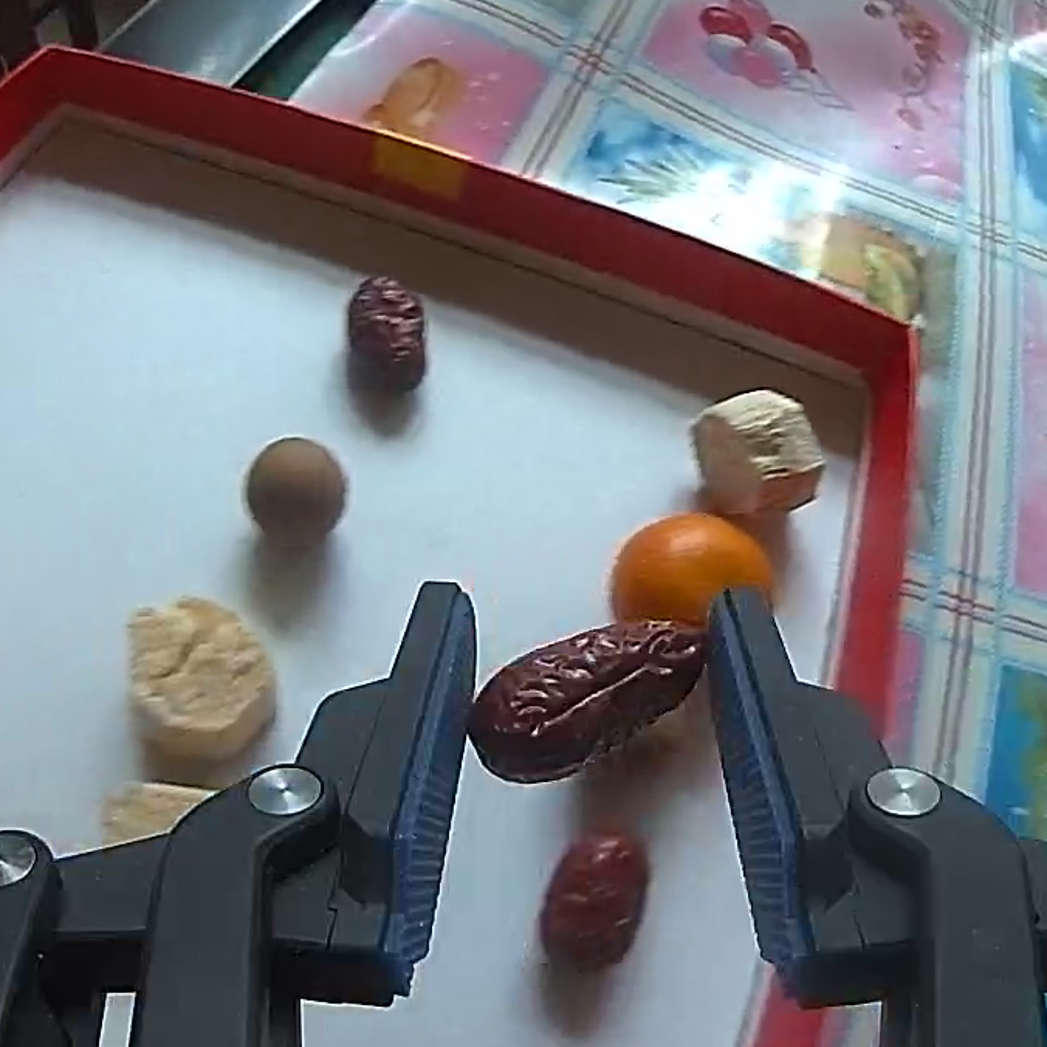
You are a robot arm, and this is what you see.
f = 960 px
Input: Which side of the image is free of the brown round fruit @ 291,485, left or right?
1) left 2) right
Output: 2) right
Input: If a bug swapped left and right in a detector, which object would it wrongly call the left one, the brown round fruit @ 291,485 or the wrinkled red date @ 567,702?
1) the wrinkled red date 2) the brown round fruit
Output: 1) the wrinkled red date
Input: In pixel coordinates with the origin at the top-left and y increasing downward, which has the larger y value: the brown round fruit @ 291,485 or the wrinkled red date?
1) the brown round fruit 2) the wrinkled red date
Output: 2) the wrinkled red date
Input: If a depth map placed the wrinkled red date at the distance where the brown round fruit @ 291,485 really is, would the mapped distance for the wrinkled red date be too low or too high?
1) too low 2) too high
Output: 2) too high
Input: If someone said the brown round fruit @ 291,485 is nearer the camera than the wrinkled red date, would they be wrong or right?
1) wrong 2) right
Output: 1) wrong
